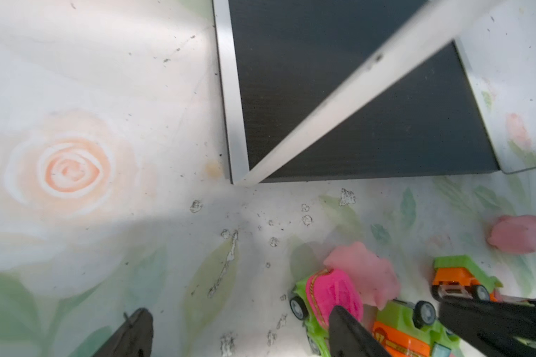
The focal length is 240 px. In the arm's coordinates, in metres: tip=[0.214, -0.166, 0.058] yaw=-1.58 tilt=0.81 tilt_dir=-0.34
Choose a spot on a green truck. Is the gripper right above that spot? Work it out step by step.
Green truck: at (326, 298)
Where the gripper would land: (212, 291)
Error right in the picture ≈ 0.059 m
Error up in the picture ≈ -0.002 m
Picture right, in the arm's axes = (cos(yaw), sin(yaw)) = (cos(-1.58), sin(-1.58)) = (-0.009, -1.000)
Picture up, in the arm's axes = (-sin(yaw), cos(yaw)) = (1.000, -0.009)
Move = error right × picture right + error up × picture up = 0.059 × (-0.009, -1.000) + (-0.002) × (1.000, -0.009) = (-0.003, -0.059) m
Goal = tip + move = (0.214, -0.166) + (-0.003, -0.059) = (0.211, -0.225) m
Distance to move = √((-0.003)² + (-0.059)²) = 0.059 m
Lined up (within 0.02 m)? 0.059 ≥ 0.02, so no
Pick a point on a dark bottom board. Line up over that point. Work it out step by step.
Dark bottom board: at (318, 41)
Where the gripper would land: (212, 291)
Error right in the picture ≈ 0.082 m
Error up in the picture ≈ 0.183 m
Picture right, in the arm's axes = (cos(yaw), sin(yaw)) = (cos(-1.58), sin(-1.58)) = (-0.009, -1.000)
Picture up, in the arm's axes = (-sin(yaw), cos(yaw)) = (1.000, -0.009)
Move = error right × picture right + error up × picture up = 0.082 × (-0.009, -1.000) + 0.183 × (1.000, -0.009) = (0.182, -0.084) m
Goal = tip + move = (0.214, -0.166) + (0.182, -0.084) = (0.396, -0.250) m
Distance to move = √(0.182² + (-0.084)²) = 0.200 m
Already lined up (within 0.02 m)? 0.200 ≥ 0.02, so no
